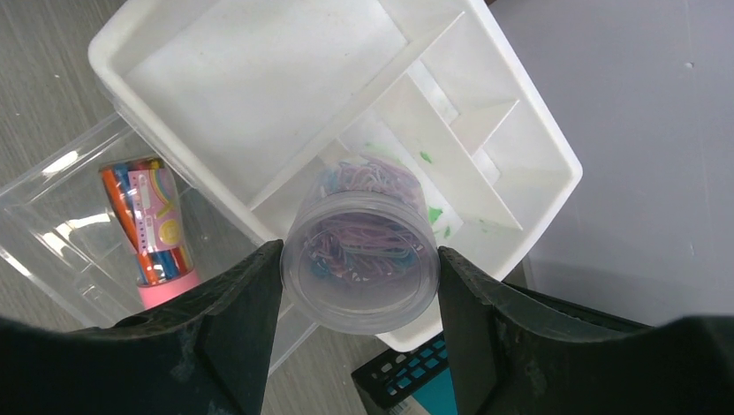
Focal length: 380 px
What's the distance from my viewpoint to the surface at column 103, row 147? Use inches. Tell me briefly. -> Somewhere near 12.8in.
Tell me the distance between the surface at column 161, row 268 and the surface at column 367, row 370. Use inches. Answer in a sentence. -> My estimate is 11.7in.
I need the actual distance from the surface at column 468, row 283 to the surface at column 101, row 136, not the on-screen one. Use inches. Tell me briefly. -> Approximately 13.8in.
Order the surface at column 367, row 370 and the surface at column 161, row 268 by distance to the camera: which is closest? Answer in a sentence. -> That would be the surface at column 161, row 268.
